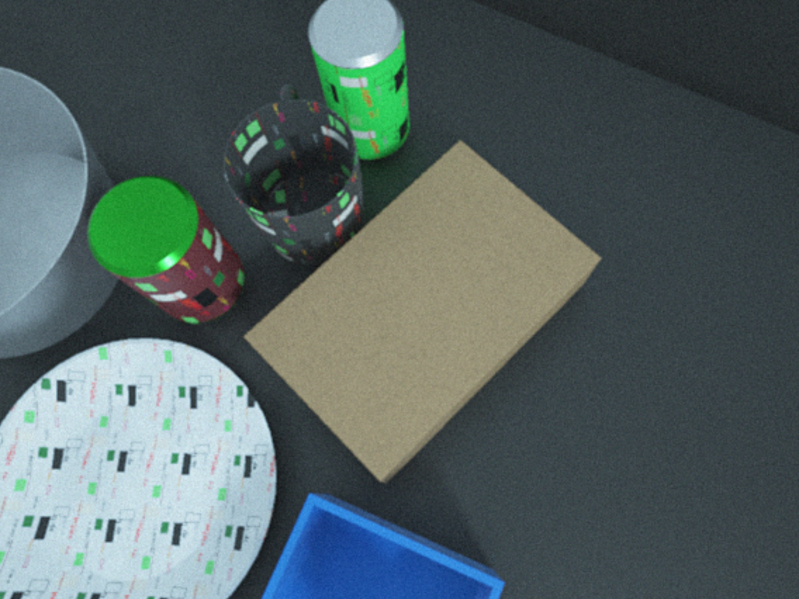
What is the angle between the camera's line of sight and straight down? 19°
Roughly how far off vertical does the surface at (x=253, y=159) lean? 3°
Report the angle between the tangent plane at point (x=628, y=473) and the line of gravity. 90°
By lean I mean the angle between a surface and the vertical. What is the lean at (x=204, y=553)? 67°
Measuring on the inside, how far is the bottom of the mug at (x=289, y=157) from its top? 8.8 cm
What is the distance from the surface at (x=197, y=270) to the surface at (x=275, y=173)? 12.6 cm
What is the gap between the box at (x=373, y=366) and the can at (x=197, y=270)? 4.9 cm
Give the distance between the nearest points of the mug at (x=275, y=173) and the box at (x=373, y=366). 1.4 cm
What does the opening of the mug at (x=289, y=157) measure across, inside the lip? 9.2 cm
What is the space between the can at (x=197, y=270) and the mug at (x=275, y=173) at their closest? 2.4 cm
